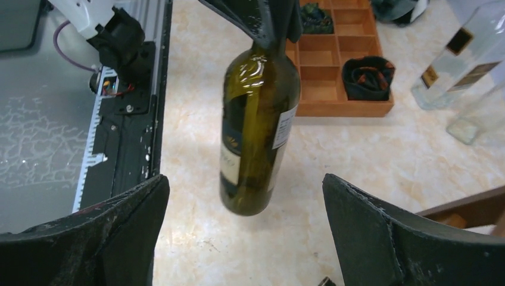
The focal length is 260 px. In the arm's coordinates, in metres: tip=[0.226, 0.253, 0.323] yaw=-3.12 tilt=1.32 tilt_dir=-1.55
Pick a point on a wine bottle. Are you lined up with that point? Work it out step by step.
Wine bottle: at (262, 77)
Going straight down, the gripper lands at: (248, 238)
Error right in the picture ~ 0.013 m
Error up in the picture ~ 0.101 m
Picture right, in the arm's axes = (cos(yaw), sin(yaw)) = (cos(-3.12), sin(-3.12)) = (-1.000, -0.022)
Picture up, in the arm's axes = (-sin(yaw), cos(yaw)) = (0.022, -1.000)
Move = error right * picture right + error up * picture up = 0.013 * (-1.000, -0.022) + 0.101 * (0.022, -1.000) = (-0.011, -0.101) m
Target = tip + move = (0.226, 0.253) + (-0.011, -0.101) = (0.215, 0.152) m
Length of the move = sqrt((-0.011)**2 + (-0.101)**2) = 0.102 m
Lined up (within 0.02 m)? 0.102 >= 0.02, so no
